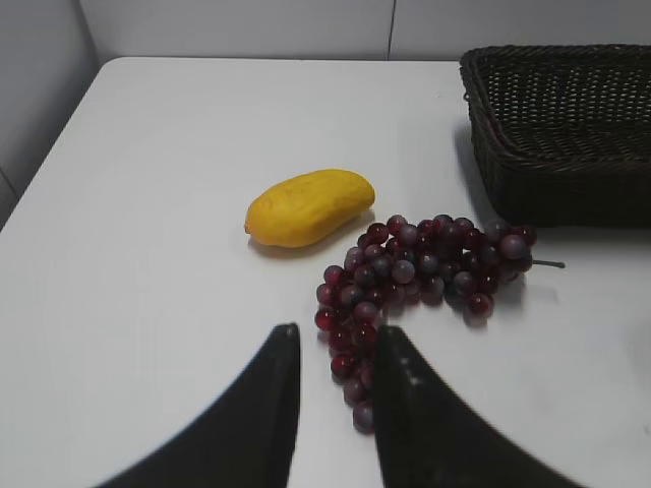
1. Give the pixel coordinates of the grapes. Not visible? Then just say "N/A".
column 417, row 280
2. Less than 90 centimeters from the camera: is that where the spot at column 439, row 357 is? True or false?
True.
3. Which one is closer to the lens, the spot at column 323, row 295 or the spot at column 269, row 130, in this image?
The spot at column 323, row 295.
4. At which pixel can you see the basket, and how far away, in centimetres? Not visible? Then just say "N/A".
column 559, row 132, 59 centimeters
